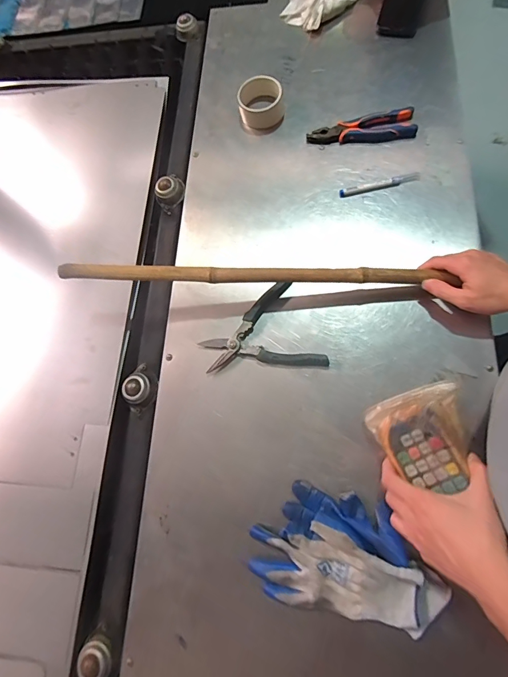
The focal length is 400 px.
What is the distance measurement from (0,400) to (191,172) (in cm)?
51.3

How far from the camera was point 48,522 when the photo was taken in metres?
0.646

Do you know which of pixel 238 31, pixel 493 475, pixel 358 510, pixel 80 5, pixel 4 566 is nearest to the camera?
pixel 493 475

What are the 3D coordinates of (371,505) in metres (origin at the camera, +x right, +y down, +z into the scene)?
(0.160, 0.216, 0.583)

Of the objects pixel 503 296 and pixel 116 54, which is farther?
pixel 116 54

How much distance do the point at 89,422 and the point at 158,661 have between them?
323 mm

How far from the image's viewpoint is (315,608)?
572mm

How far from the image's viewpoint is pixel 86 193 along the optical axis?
2.582 feet

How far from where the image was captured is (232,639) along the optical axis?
23.16 inches

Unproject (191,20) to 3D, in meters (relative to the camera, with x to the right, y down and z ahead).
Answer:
(-0.138, -0.700, 0.785)

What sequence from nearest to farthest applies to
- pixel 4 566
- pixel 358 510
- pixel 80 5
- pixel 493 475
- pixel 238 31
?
pixel 493 475, pixel 358 510, pixel 4 566, pixel 238 31, pixel 80 5

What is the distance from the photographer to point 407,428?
53.2 centimetres

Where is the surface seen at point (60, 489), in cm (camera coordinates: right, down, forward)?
(-28.8, 21.5, 65.3)

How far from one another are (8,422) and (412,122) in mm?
858

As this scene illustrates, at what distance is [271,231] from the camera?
696 mm

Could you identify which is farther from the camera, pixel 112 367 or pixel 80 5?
pixel 80 5

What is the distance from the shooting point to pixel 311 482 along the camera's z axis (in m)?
0.611

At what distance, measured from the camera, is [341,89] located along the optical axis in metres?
0.709

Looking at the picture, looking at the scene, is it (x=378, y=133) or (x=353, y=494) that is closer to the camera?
(x=353, y=494)

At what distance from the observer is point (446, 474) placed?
0.515 metres

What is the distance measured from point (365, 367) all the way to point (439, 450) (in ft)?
0.499

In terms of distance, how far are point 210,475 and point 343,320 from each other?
0.305m

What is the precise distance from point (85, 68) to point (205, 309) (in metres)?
0.669
